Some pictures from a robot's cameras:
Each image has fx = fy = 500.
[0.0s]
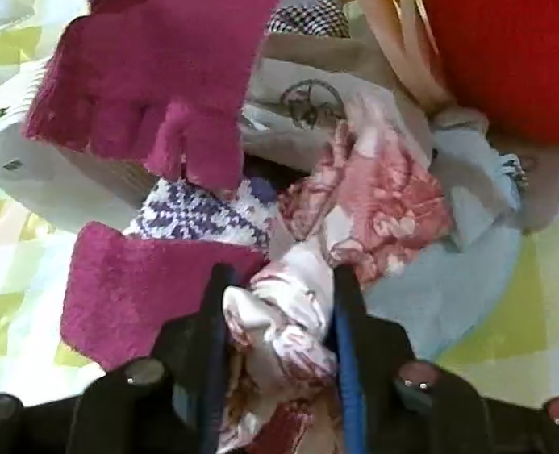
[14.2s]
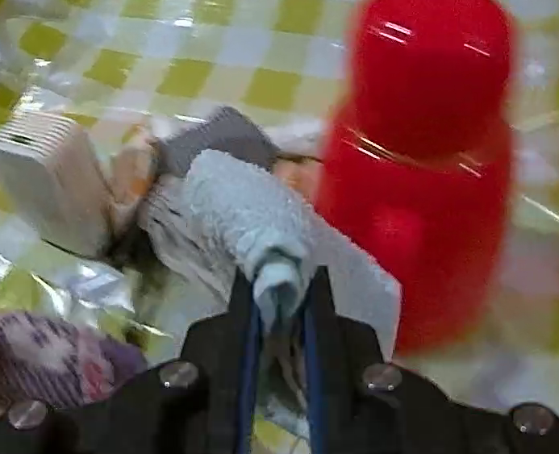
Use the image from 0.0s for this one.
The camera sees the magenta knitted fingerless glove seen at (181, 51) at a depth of 7 inches.
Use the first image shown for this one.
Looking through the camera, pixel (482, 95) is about 8 inches away.
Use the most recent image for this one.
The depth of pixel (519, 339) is 13 inches.
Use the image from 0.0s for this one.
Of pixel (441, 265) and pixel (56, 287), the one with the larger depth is pixel (56, 287).
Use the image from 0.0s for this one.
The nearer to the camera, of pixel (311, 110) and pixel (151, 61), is pixel (151, 61).
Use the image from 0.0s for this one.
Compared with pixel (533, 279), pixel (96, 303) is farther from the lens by 2 inches.
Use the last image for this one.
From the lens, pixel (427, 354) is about 13 inches away.
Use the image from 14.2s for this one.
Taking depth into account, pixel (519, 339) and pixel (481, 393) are 2 inches apart.
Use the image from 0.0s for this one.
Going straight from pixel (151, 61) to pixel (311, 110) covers 3 inches.
